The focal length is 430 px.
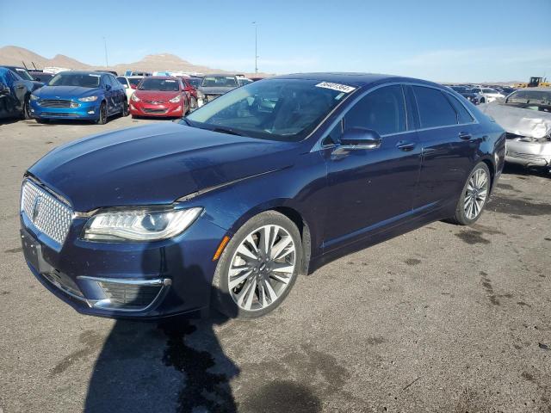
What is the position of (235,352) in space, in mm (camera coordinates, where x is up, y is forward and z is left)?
(-854, 2500, 234)

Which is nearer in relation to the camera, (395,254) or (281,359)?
(281,359)

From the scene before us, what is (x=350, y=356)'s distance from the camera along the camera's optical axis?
252 cm

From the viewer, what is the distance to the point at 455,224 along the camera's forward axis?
4.97m

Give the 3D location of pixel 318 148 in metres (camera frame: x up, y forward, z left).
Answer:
(0.41, 3.03, -0.31)

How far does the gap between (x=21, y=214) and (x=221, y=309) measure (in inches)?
60.7

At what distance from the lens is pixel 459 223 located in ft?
15.9

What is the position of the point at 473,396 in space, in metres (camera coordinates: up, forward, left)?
(-1.00, 2.25, -1.04)

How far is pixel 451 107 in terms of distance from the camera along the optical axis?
175 inches

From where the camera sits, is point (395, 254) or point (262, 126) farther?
point (395, 254)

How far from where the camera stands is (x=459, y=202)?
461 cm

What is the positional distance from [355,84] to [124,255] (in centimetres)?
232

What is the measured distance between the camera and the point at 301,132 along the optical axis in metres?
3.12

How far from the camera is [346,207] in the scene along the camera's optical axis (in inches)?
127

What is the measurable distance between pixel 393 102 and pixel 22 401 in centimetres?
335

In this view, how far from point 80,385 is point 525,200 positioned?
6352 millimetres

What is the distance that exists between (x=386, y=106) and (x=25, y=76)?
1600cm

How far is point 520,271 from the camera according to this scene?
3.82m

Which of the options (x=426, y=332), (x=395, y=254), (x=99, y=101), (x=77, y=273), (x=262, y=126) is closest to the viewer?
(x=77, y=273)

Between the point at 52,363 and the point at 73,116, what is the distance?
34.5 ft

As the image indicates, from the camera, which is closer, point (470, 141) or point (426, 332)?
point (426, 332)

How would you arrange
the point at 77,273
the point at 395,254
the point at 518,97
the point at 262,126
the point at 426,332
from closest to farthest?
1. the point at 77,273
2. the point at 426,332
3. the point at 262,126
4. the point at 395,254
5. the point at 518,97

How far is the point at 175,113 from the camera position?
1370cm
